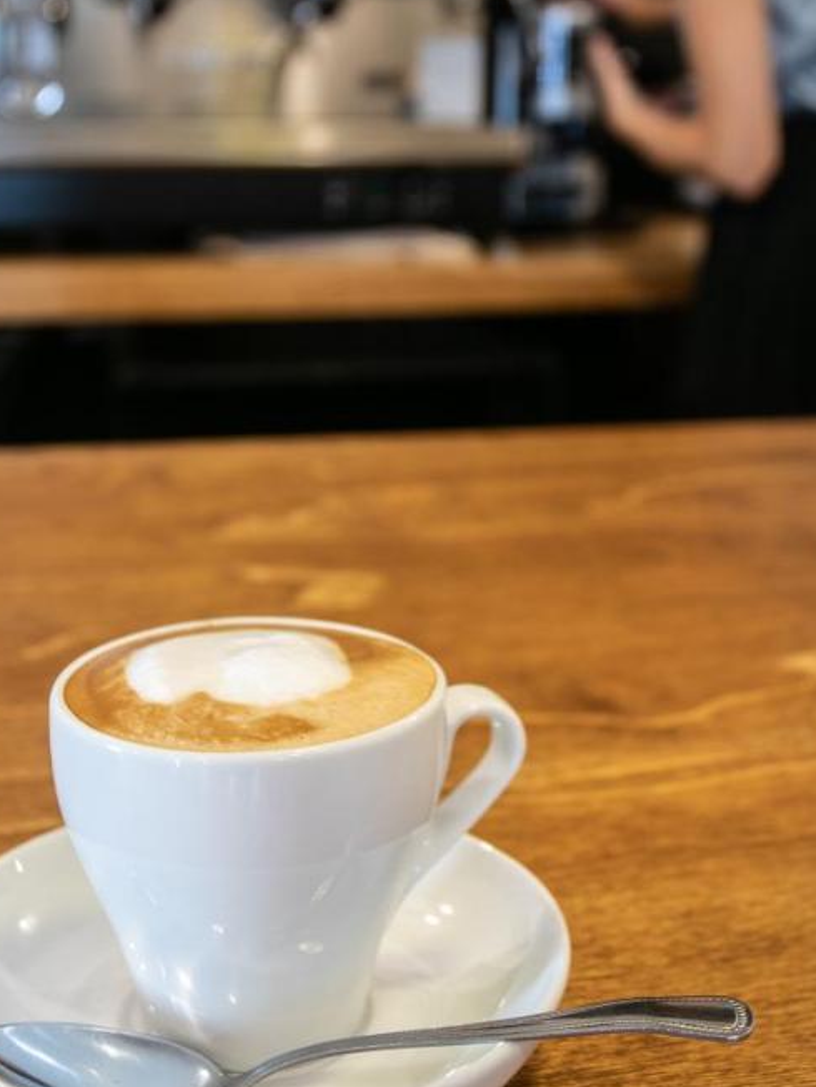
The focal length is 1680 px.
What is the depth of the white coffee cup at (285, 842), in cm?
46.6
